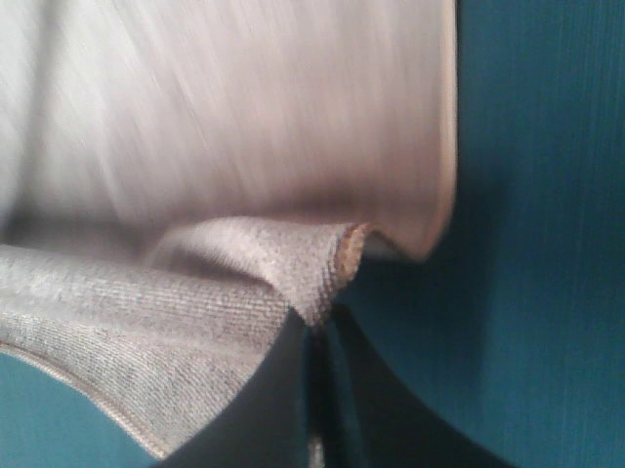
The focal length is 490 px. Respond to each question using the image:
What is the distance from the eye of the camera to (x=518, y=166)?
0.16 meters

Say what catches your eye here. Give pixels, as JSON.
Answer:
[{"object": "cloth", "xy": [283, 263]}]

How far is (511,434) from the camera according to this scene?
0.572ft

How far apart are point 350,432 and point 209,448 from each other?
0.064 ft

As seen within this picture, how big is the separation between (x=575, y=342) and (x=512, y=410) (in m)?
0.03

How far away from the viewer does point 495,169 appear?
163 mm

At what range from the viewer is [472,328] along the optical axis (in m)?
0.17

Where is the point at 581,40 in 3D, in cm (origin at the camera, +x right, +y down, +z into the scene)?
(8.0, -5.2, 14.6)

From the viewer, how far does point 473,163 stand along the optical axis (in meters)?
0.17

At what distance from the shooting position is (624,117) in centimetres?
14.4

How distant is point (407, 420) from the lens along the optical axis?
7.1 cm

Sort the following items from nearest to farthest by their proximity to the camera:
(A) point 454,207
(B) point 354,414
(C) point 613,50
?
(B) point 354,414 < (C) point 613,50 < (A) point 454,207

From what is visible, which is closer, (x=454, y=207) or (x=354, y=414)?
(x=354, y=414)

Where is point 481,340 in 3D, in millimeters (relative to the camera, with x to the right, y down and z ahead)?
(60, 44, 174)

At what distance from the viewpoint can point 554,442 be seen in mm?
168

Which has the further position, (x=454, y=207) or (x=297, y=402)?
(x=454, y=207)

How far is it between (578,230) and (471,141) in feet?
0.14
